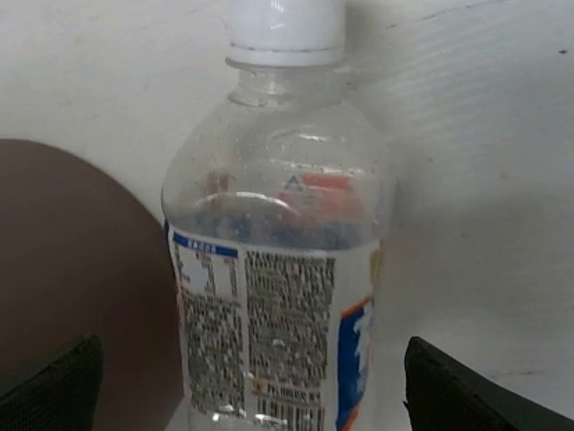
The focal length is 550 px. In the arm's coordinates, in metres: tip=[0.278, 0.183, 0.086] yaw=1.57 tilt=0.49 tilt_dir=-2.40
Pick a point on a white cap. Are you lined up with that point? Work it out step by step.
White cap: at (282, 24)
Spot straight below the gripper: (265, 330)
Offset right in the picture: about -0.003 m
Offset up in the picture: about 0.078 m
Picture right, in the arm's axes = (cos(yaw), sin(yaw)) = (cos(1.57), sin(1.57)) = (0.001, 1.000)
Picture up, in the arm's axes = (-sin(yaw), cos(yaw)) = (-1.000, 0.001)
Move = offset right * picture right + offset up * picture up = -0.003 * (0.001, 1.000) + 0.078 * (-1.000, 0.001) = (-0.078, -0.003) m
Target = tip + move = (0.278, 0.183) + (-0.078, -0.003) = (0.200, 0.180) m
Distance to move = sqrt((-0.078)^2 + (-0.003)^2) = 0.078 m
Lined up (within 0.02 m)? 0.078 >= 0.02, so no
